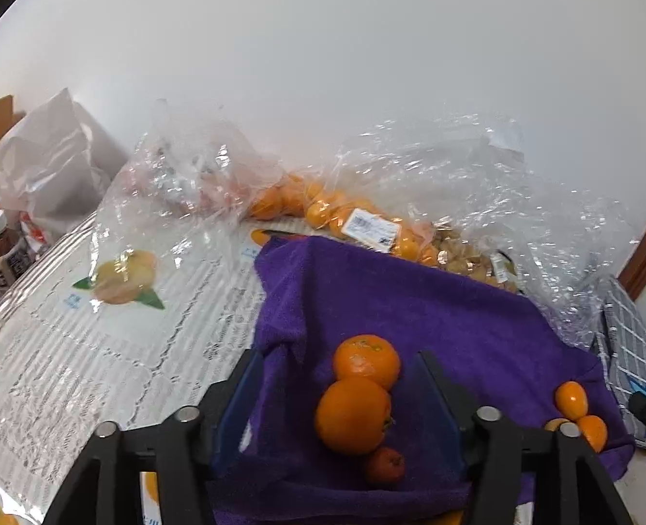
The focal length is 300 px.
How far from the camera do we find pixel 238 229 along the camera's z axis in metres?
0.301

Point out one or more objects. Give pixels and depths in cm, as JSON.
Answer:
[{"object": "large orange", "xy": [352, 415], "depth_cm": 12.5}, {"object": "purple towel", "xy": [439, 326], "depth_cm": 25.4}]

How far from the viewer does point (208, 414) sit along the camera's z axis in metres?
0.073

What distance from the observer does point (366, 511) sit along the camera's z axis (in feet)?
0.303

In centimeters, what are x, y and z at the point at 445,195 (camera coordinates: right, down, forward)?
(15.9, -8.9, 35.8)

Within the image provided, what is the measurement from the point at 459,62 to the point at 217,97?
33.7 cm

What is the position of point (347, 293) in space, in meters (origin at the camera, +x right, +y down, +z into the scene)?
(0.021, 0.026, 0.250)

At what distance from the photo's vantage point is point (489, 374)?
0.704 feet

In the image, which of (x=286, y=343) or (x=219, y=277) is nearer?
(x=286, y=343)

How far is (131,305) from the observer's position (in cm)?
18.7

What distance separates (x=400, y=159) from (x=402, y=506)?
0.367m

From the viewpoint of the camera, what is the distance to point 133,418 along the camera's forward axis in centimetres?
12.3

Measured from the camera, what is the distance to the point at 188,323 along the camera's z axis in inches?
7.56

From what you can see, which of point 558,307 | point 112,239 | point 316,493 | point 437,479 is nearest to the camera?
point 316,493

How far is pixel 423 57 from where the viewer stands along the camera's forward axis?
30.6 centimetres

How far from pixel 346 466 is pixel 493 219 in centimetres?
33.1

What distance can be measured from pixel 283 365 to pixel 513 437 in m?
0.115

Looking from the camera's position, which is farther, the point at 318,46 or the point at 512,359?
the point at 318,46
